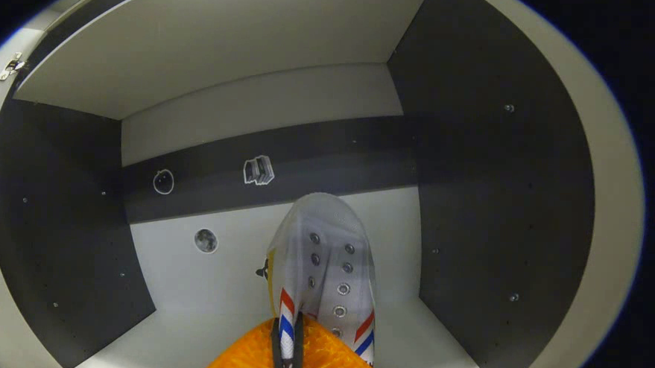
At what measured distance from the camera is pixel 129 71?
19.9cm

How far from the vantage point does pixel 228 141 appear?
334mm

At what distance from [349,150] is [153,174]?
325 mm

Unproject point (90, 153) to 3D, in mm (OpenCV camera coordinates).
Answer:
(-374, -80, 235)

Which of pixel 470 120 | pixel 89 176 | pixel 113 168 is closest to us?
pixel 470 120

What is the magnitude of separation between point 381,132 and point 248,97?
212mm

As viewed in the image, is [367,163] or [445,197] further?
[367,163]

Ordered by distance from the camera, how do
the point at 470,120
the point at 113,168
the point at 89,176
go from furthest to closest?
the point at 113,168 → the point at 89,176 → the point at 470,120

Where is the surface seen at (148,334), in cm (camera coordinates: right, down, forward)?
(-27.4, 26.2, 21.6)

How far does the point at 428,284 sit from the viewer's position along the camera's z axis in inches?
11.87

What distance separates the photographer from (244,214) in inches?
13.01

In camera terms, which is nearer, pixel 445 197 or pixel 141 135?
pixel 445 197

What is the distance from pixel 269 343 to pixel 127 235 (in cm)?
38.8

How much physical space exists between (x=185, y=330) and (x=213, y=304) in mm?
77

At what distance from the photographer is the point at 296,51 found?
0.945 feet

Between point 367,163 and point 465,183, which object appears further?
point 367,163

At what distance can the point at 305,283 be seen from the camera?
138 millimetres

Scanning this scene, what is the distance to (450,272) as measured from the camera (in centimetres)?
24.1

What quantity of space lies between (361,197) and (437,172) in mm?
119

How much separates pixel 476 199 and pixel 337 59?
0.974 ft

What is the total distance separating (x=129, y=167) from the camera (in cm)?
31.9

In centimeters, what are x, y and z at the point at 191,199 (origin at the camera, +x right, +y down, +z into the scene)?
(-21.1, 2.2, 32.6)

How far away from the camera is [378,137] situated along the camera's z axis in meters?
0.34
